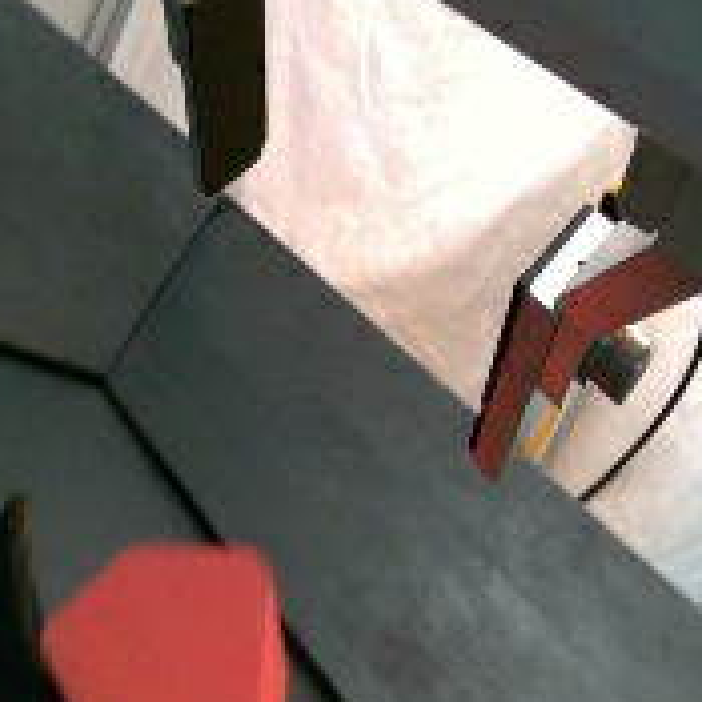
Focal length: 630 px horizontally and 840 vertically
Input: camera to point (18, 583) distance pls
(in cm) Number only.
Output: 15.4
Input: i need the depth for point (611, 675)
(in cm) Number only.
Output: 36.3
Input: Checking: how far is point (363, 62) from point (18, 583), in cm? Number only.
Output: 63.2
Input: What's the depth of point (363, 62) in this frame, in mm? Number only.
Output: 710
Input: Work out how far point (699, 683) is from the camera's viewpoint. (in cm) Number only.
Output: 36.3
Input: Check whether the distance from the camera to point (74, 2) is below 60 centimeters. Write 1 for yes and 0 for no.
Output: 0
